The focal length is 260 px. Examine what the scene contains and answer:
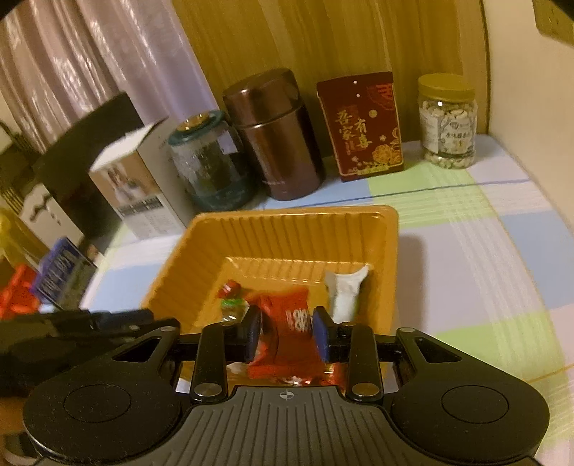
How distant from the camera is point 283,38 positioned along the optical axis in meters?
0.327

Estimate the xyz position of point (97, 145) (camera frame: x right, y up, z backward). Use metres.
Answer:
(-0.523, 0.281, -0.564)

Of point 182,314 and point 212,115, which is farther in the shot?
point 212,115

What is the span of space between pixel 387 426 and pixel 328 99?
0.364m

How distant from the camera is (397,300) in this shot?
0.266 meters

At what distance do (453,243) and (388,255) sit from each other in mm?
126

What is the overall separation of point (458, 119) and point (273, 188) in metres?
0.315

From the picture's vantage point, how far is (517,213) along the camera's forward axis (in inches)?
10.72

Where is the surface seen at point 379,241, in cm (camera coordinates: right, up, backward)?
(9.5, 0.6, -26.9)

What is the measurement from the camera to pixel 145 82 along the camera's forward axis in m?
1.083

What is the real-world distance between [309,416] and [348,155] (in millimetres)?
388

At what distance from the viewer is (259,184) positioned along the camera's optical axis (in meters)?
0.457

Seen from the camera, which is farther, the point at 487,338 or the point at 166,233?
the point at 166,233

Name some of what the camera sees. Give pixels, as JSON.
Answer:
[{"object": "blurred red packet", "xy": [287, 323]}]

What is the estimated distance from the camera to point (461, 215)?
306 mm

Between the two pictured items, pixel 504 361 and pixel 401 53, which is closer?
pixel 504 361

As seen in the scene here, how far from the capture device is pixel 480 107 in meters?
0.366

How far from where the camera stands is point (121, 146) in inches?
14.91
